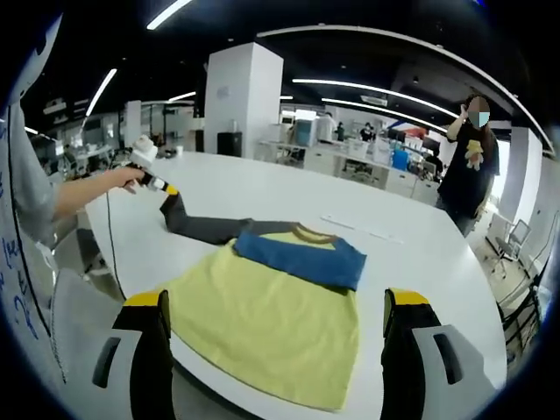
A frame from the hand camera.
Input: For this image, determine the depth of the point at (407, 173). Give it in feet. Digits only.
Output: 6.3
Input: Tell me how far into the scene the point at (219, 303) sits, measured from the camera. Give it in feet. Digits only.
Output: 1.0
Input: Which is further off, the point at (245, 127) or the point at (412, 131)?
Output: point at (412, 131)
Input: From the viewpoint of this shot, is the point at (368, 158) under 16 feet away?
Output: Yes.
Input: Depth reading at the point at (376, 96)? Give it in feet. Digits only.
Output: 15.6
